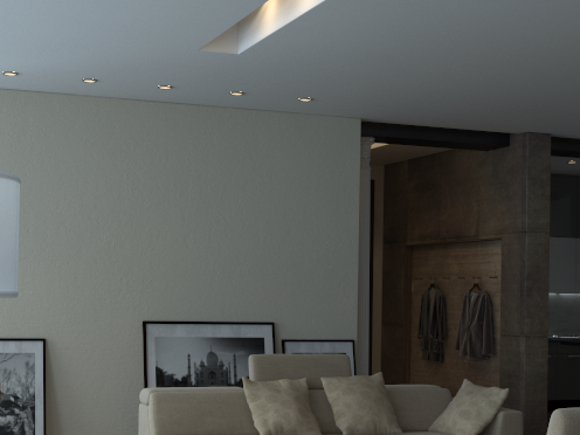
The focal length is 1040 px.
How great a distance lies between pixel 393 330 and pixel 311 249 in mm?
3539

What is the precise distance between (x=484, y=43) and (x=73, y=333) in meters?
4.00

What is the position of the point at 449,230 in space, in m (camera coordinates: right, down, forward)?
(1.73, 0.15, 11.42)

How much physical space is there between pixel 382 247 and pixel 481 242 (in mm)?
1999

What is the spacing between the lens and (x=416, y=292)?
12.2m

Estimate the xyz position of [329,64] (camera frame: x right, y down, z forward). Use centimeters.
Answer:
(27, -106, 736)

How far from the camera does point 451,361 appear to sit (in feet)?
37.5

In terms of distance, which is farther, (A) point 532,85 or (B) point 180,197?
(B) point 180,197

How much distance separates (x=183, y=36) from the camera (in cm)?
659

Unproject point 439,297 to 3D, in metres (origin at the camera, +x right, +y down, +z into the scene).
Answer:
(1.66, 0.90, 11.63)

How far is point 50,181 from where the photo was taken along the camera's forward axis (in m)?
8.40

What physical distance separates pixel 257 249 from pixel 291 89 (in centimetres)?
155

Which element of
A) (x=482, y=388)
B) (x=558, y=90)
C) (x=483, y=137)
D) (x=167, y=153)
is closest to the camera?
(x=482, y=388)

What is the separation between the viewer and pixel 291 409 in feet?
23.4

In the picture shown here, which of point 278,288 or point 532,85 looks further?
point 278,288

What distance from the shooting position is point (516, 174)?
10337 mm

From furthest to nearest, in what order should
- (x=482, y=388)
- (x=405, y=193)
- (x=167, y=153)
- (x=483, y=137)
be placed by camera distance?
(x=405, y=193) → (x=483, y=137) → (x=167, y=153) → (x=482, y=388)

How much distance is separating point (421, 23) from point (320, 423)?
2892mm

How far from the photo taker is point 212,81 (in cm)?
795

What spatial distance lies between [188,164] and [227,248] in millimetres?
796

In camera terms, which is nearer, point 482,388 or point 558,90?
point 482,388

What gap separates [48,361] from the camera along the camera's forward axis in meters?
8.29

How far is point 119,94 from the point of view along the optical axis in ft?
27.9
